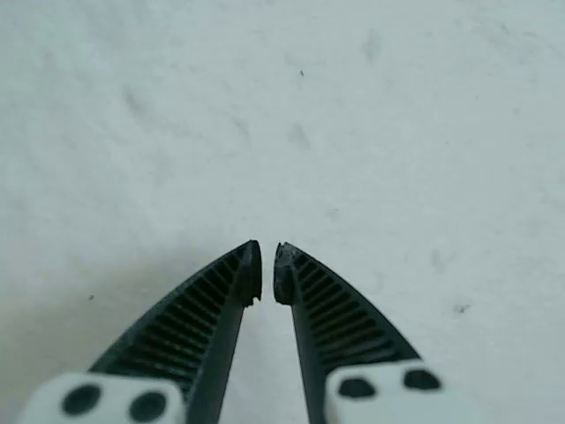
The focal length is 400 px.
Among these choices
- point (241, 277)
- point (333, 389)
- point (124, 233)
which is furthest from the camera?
point (124, 233)

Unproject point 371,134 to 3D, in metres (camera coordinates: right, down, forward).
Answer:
(0.038, -0.029, 0.163)

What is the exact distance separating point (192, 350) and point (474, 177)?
5.37 inches

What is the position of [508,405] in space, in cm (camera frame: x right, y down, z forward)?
(8.9, 7.7, 15.4)

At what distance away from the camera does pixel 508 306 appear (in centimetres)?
16.2

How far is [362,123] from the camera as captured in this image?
0.163 m

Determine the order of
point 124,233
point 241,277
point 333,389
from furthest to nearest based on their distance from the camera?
point 124,233 > point 241,277 > point 333,389

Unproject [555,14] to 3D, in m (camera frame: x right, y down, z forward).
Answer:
(0.134, -0.092, 0.191)

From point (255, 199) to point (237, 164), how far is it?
0.015 metres

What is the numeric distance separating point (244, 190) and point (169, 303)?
60 mm

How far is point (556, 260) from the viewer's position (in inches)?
6.65

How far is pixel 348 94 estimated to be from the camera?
164 mm

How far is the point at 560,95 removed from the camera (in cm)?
18.3

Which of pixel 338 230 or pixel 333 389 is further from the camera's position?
pixel 338 230

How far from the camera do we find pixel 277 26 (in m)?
0.163

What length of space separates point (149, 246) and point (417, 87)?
4.96 inches

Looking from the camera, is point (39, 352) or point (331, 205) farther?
point (331, 205)

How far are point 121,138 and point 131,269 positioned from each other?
4.7 cm

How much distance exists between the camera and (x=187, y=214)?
14.4 centimetres

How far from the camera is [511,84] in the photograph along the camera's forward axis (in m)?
0.180

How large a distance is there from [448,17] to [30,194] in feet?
0.603

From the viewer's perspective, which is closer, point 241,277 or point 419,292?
point 241,277

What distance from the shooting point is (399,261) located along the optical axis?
156 mm
